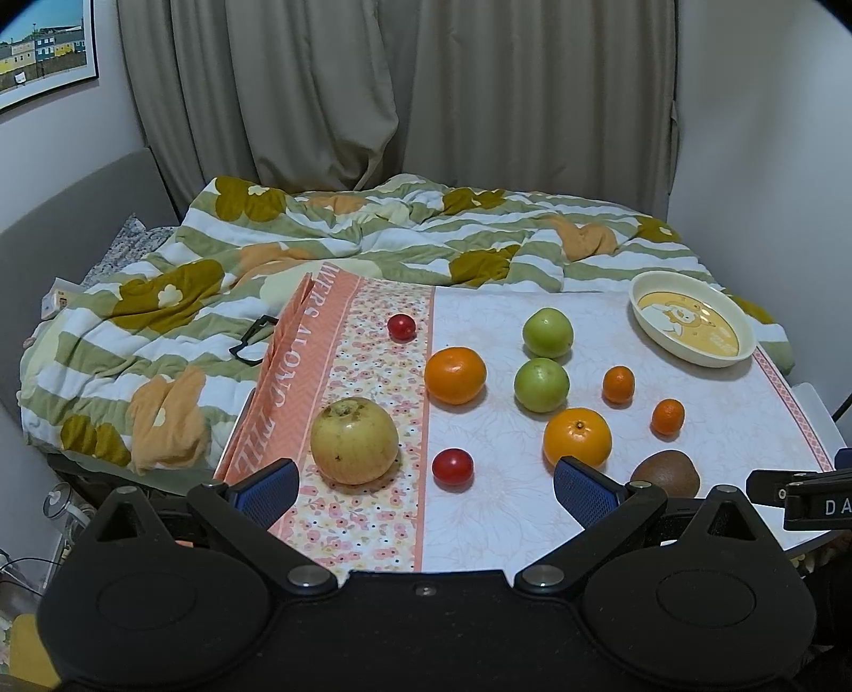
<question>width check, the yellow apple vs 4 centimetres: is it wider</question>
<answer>Yep</answer>
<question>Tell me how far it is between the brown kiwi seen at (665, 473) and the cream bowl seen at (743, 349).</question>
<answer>28.4 centimetres</answer>
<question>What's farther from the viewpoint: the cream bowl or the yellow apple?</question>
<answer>The cream bowl</answer>
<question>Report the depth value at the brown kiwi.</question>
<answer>27.3 centimetres</answer>
